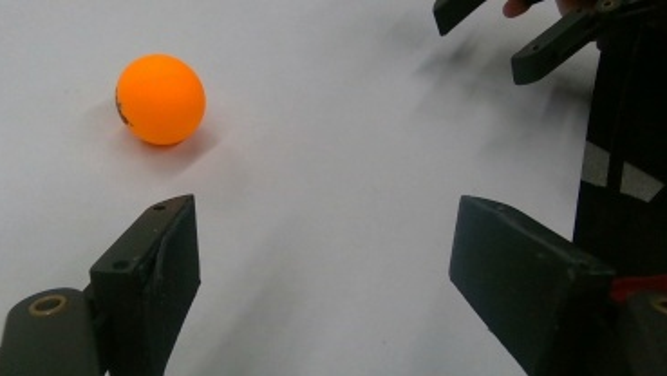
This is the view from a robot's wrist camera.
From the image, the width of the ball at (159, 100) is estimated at 38 mm.
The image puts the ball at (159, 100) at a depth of 170 mm.
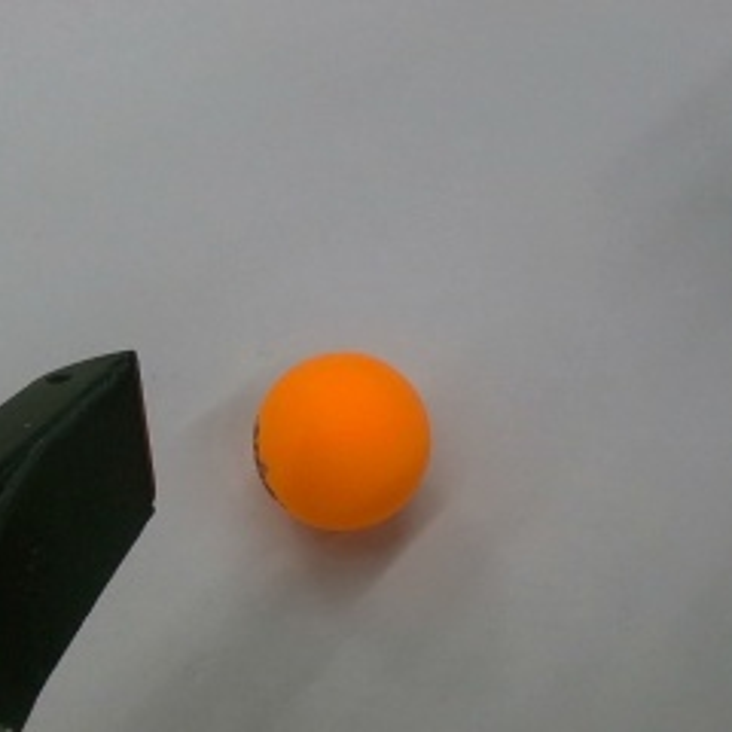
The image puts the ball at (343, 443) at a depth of 139 mm.
